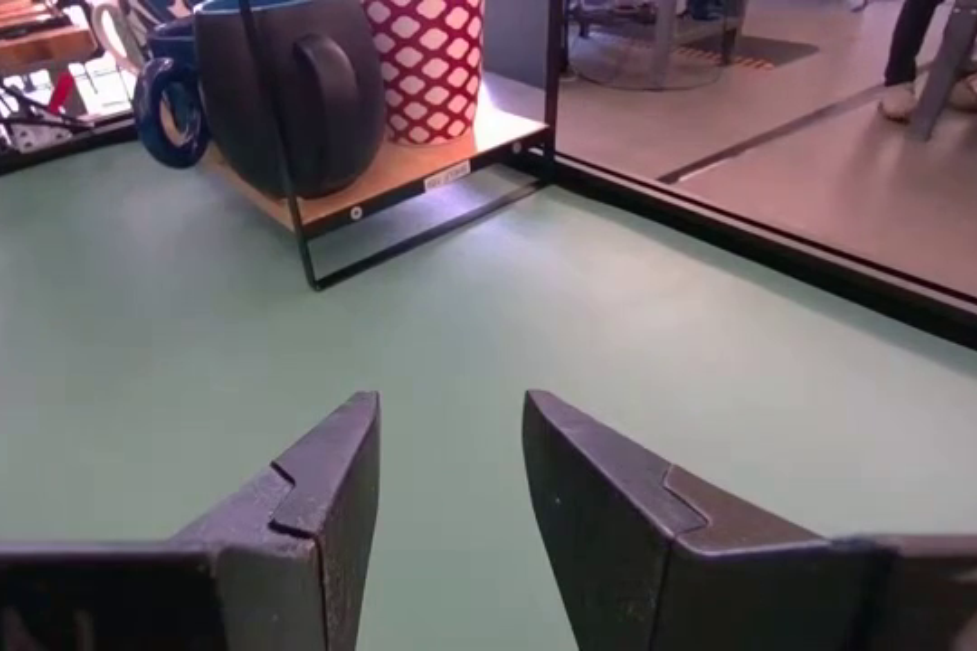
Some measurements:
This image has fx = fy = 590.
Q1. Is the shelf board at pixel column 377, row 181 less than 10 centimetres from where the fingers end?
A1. nope

